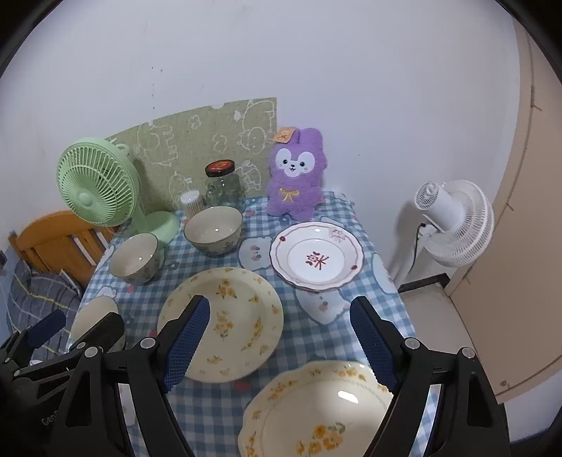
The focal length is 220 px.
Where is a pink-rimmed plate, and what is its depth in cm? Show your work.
Location: (315, 256)
Opposite edges: (271, 245), (361, 266)
Size in the image = √((361 − 271)² + (266 − 245)²) = 92 px
True size ≈ 17.4 cm
Distance = focal length × true size / size in the image = 220 × 17.4 / 92 = 41.6 cm
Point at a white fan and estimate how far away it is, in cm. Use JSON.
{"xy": [457, 210], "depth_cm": 46.5}
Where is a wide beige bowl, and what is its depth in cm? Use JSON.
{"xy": [213, 230], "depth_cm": 45.9}
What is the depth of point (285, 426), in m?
0.19
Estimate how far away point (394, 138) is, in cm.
51.2
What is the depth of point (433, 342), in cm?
87.1
